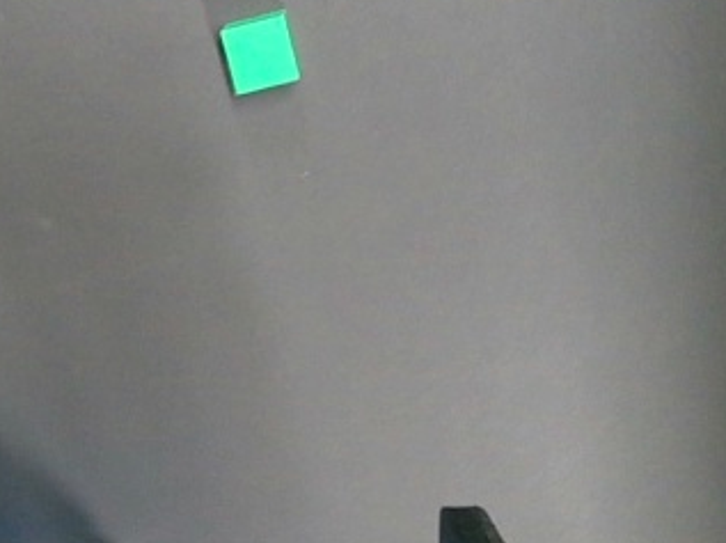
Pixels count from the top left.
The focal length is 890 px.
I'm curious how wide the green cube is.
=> 1.4 inches
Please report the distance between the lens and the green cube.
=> 18.6 inches
